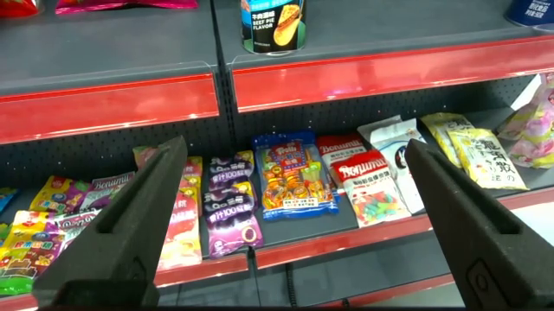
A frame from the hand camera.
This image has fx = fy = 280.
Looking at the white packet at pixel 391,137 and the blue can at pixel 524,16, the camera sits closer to the blue can.
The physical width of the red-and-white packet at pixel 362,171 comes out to 112 millimeters.
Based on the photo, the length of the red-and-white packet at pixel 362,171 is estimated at 165 millimeters.
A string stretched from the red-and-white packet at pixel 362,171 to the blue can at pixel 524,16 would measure 391 millimeters.
